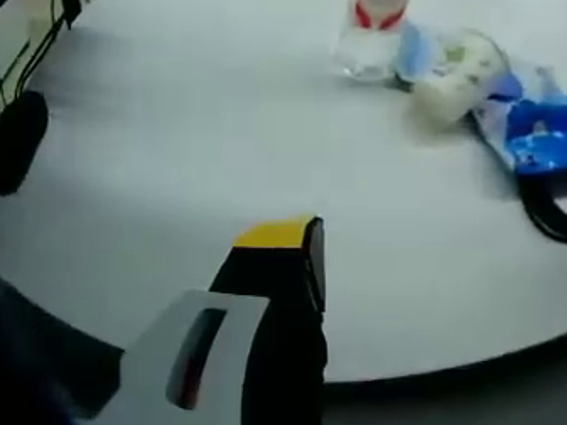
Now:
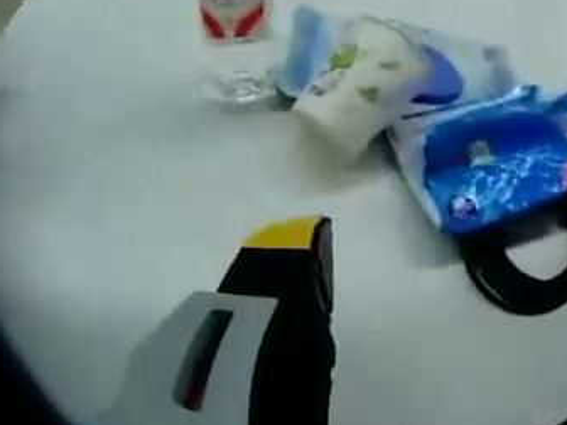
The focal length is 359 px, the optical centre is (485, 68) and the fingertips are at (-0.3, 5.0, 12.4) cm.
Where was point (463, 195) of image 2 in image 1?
[527, 153]
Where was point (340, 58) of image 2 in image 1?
[453, 54]
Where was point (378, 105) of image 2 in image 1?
[477, 88]
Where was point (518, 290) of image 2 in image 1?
[559, 225]
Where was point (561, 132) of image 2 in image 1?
out of view
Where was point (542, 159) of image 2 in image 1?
out of view
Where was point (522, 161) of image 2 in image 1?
out of view
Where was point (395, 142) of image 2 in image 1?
[480, 116]
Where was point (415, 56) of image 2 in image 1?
[501, 61]
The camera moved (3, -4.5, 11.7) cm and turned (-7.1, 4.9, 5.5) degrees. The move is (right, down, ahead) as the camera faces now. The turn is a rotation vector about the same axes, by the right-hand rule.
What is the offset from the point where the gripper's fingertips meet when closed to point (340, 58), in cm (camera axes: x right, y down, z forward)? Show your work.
In image 1: (453, 54)
Lens distortion: too large to triangulate
Estimated depth ≈ 21.5 cm
Right of the camera ≈ -9.2 cm
Down from the camera ≈ -0.7 cm
From the fingertips = (right, down, depth) - fingertips = (-9.2, -0.7, 21.5) - (-0.3, 5.0, 12.4) = (-8.9, -5.7, 9.1) cm
Would closing now pinch that exact spot? no
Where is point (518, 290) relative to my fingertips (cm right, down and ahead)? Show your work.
In image 1: (559, 225)
Lens distortion: too large to triangulate
Estimated depth ≈ 19.3 cm
Right of the camera ≈ 2.1 cm
Down from the camera ≈ 13.9 cm
From the fingertips = (right, down, depth) - fingertips = (2.1, 13.9, 19.3) - (-0.3, 5.0, 12.4) = (2.4, 8.9, 6.9) cm
Would closing now pinch that exact spot? no
